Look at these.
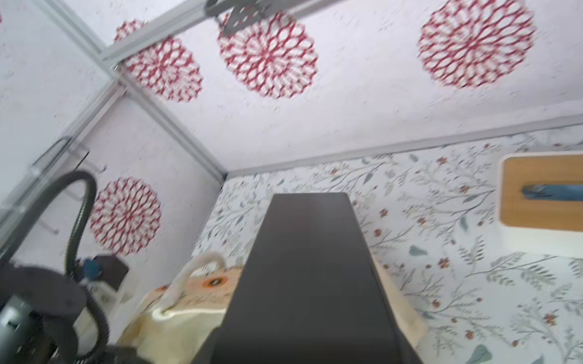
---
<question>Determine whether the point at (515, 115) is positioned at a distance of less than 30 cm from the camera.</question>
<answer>nope</answer>
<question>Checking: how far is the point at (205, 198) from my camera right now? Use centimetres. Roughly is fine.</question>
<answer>101</answer>
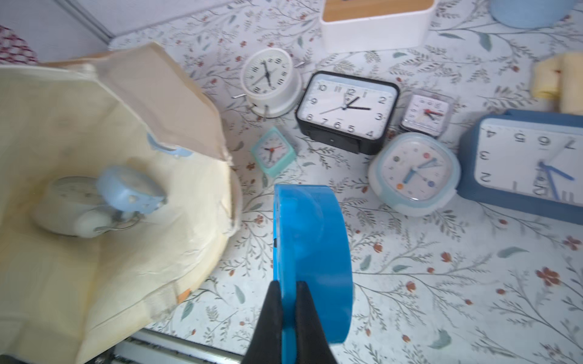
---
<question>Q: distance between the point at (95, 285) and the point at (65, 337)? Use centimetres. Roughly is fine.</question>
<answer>6</answer>
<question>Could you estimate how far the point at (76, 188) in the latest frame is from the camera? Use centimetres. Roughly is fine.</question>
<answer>36</answer>
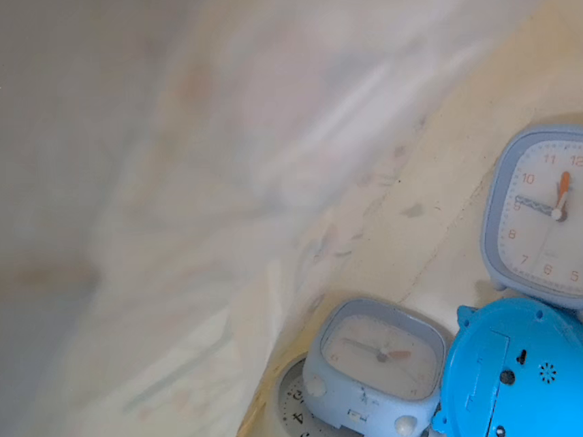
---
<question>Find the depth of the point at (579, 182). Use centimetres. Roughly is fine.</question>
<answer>22</answer>
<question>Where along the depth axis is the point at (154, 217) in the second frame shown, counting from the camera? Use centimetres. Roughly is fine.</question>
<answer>40</answer>
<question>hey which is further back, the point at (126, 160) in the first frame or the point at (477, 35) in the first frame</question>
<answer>point at (126, 160) in the first frame</answer>
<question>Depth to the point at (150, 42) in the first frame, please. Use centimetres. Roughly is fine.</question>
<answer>68</answer>
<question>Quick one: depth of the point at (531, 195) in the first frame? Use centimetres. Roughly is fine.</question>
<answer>45</answer>
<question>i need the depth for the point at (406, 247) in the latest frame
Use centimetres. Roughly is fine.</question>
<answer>30</answer>
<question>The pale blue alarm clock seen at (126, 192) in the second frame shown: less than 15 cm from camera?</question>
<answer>nope</answer>
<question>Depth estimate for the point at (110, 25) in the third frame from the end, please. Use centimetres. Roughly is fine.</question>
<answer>71</answer>
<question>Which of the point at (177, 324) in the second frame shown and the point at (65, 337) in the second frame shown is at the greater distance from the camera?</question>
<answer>point at (177, 324) in the second frame shown</answer>
